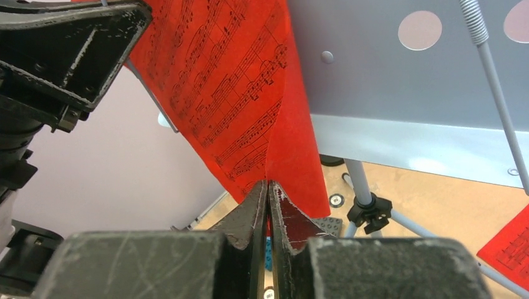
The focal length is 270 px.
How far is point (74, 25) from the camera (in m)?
0.177
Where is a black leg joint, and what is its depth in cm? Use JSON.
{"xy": [373, 214], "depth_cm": 37.0}
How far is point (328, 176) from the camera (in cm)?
74.2
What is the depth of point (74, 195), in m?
0.633
